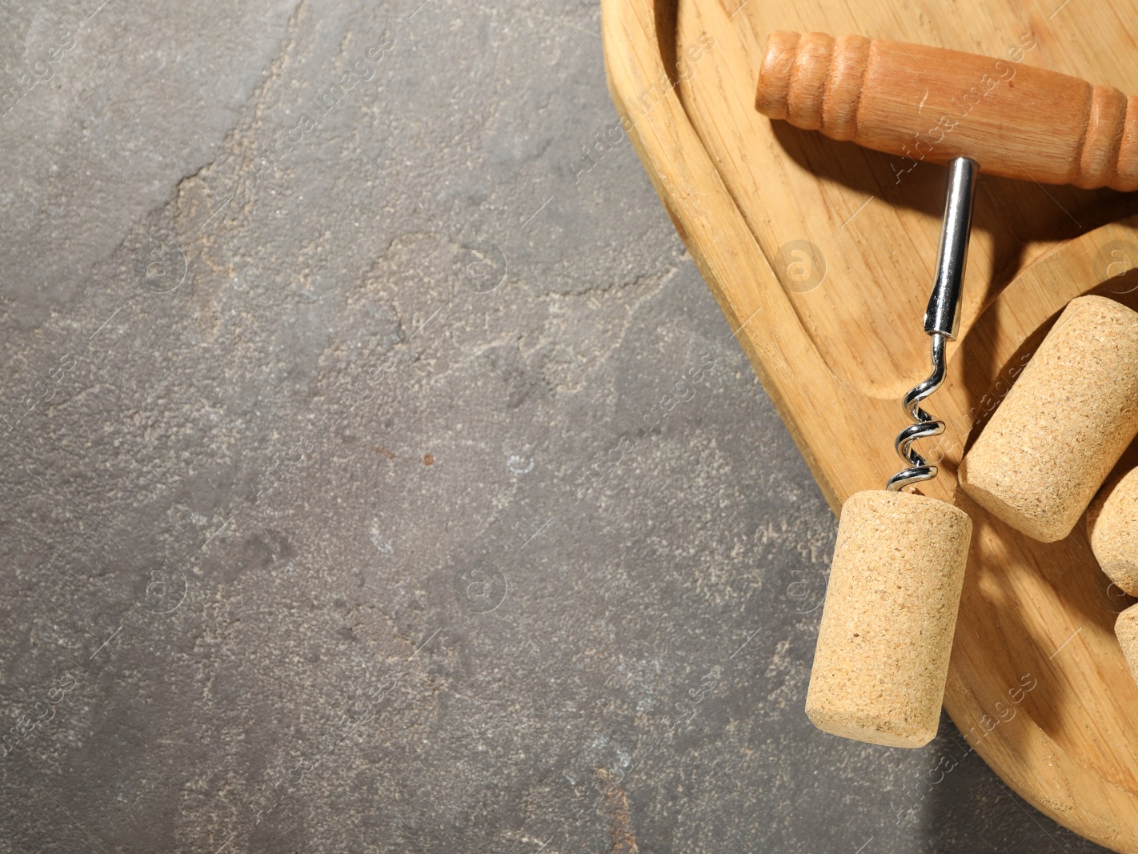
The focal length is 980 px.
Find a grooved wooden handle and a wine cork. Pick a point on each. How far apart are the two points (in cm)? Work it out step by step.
Grooved wooden handle: at (975, 111), depth ≈ 17.7 cm
Wine cork: at (887, 617), depth ≈ 16.9 cm
Gap in the image plane ≈ 9.1 cm
Depth gap = 17.7 − 16.9 = 0.8 cm
Distance = √(gap in the image plane² + depth gap²) = √(9.1² + 0.8²) = 9.1 cm
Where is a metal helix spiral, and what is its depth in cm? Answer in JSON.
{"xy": [939, 322], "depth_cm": 17.5}
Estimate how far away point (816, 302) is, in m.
0.19
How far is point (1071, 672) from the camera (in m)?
0.19
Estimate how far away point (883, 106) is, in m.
0.18
